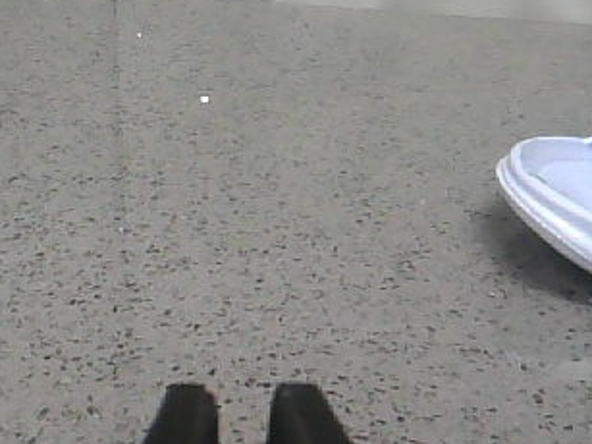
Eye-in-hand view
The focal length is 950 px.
- range to pixel column 26, row 327: 27.4 cm.
- farther from lens, pixel column 286, row 417 or pixel column 170, row 305: Pixel column 170, row 305.
- farther from lens, pixel column 105, row 14 or pixel column 307, row 165: Pixel column 105, row 14.
- distance from camera to pixel column 515, row 282: 31.9 cm.
